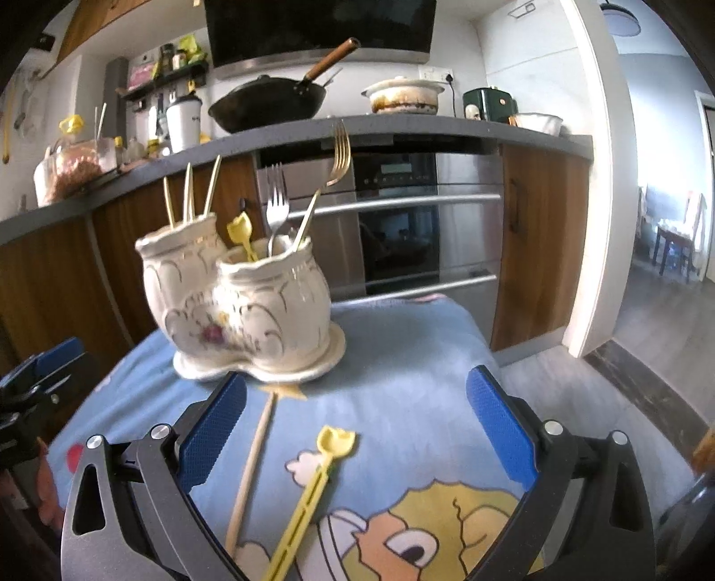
distance from camera to pixel x=351, y=287: 65cm.
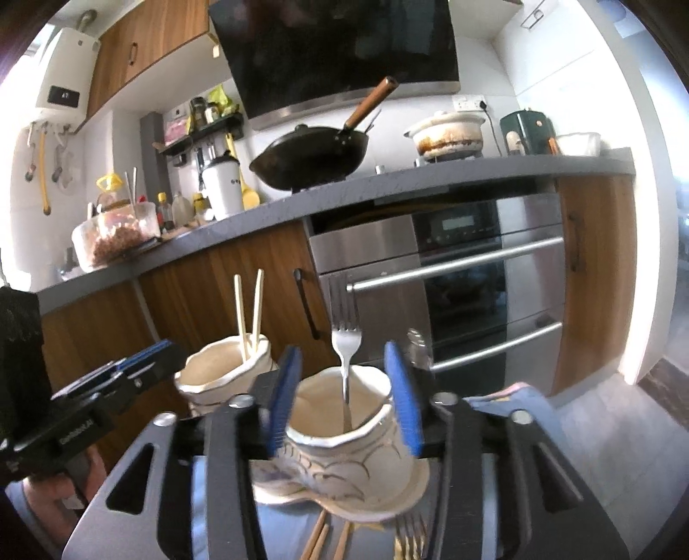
distance from camera to pixel x=179, y=131: 86cm.
